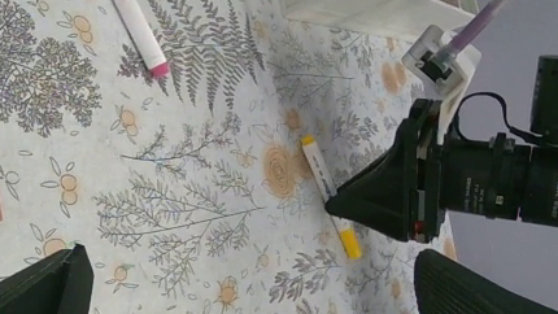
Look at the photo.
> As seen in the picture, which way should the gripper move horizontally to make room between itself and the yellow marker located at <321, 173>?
Left
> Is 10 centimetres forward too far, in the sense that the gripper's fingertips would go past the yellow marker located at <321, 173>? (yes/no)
No
